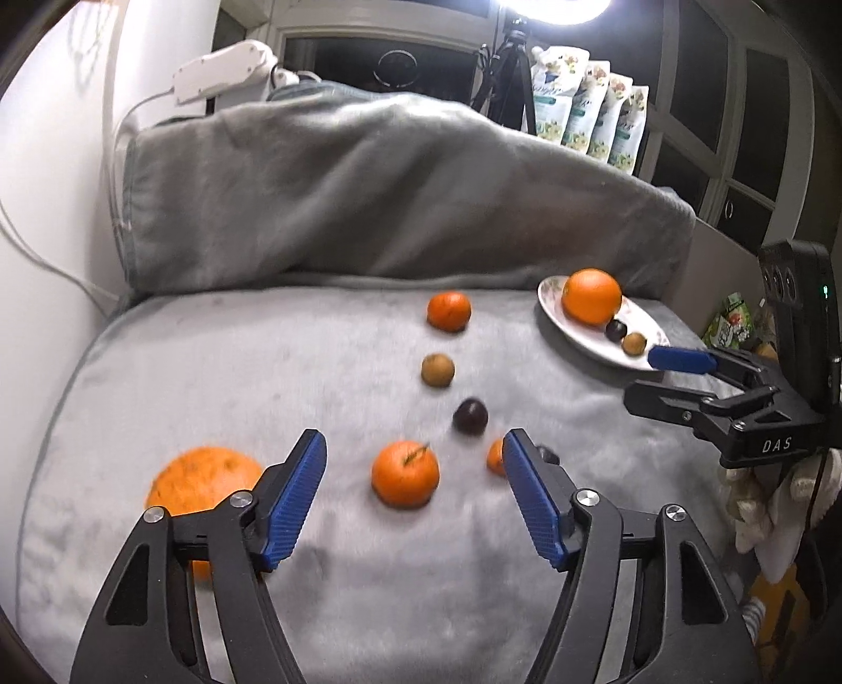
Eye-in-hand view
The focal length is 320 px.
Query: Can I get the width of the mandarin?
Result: roughly 3.7 cm
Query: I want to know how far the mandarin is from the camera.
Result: roughly 15.7 cm
